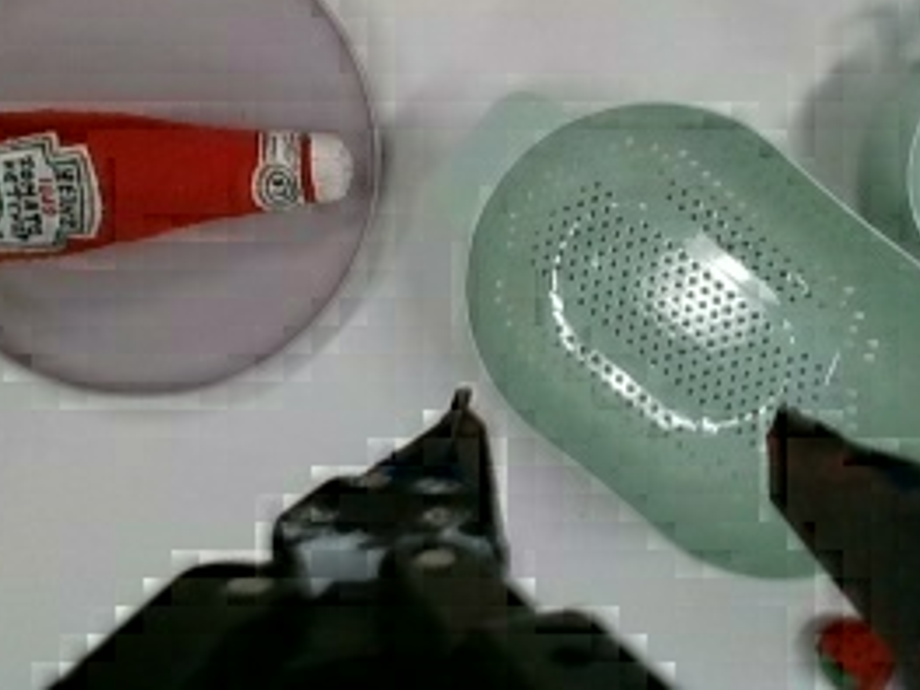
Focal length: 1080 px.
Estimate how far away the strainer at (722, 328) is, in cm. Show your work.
True size ≈ 17.4 cm
Edges: (602, 477), (829, 197)
Apparent size = √((829 − 602)² + (477 − 197)²) = 360 px
Depth = focal length × true size / apparent size = 1080 × 17.4 / 360 = 52.2 cm
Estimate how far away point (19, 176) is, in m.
0.51
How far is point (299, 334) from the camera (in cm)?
56.7
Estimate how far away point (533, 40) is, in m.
0.58
